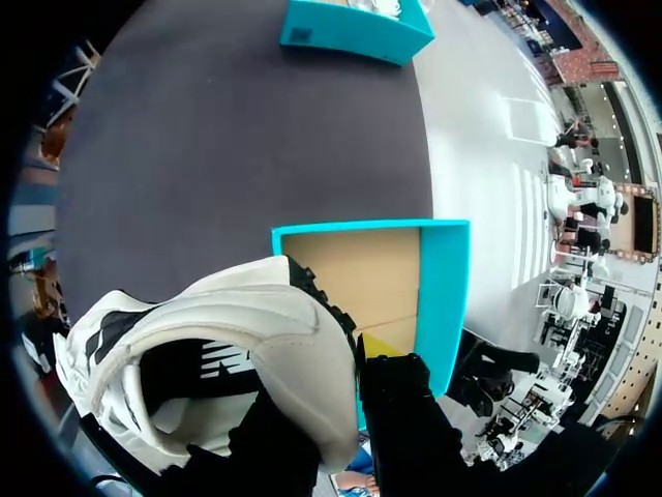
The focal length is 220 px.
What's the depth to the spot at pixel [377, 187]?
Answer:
About 0.402m from the camera.
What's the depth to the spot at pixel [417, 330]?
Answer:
About 0.475m from the camera.
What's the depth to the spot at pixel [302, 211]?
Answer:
About 0.361m from the camera.
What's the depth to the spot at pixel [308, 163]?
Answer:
About 0.353m from the camera.
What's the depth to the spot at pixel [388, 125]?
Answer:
About 0.392m from the camera.
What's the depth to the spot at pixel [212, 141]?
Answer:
About 0.287m from the camera.
